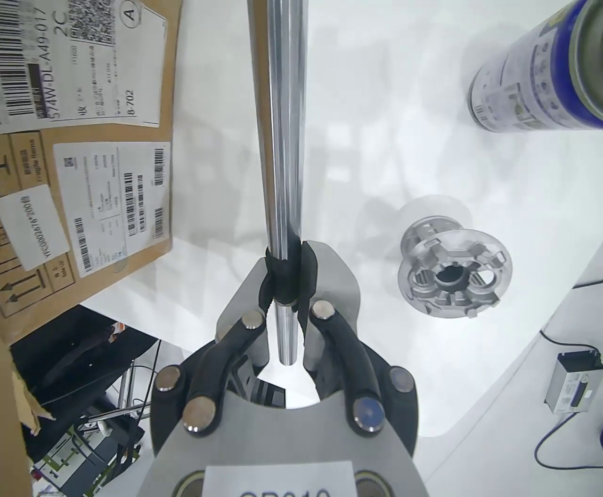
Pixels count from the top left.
Would you say the surface at (420,123) or the surface at (468,456) is farther from the camera? Reply in plain English.

The surface at (468,456) is further.

the surface at (239,415) or the surface at (150,97) nearer to camera
Reply in plain English.

Closer: the surface at (239,415)

What's the distance from my viewpoint to the surface at (165,112)? Reply in plain English.

Estimated at 18.7 cm.

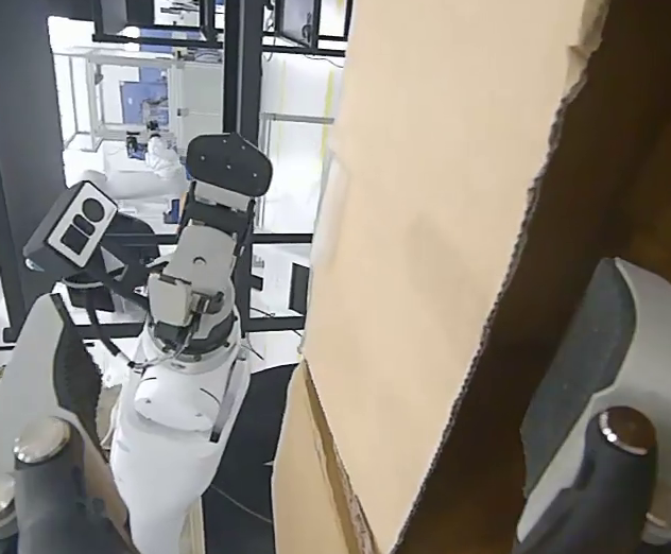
the surface at (250,484) or the surface at (222,277) nearer to camera
Reply in plain English.

Closer: the surface at (222,277)

What's the distance from my viewpoint to the surface at (222,257)? Reply in plain English.

Estimated at 34.7 cm.

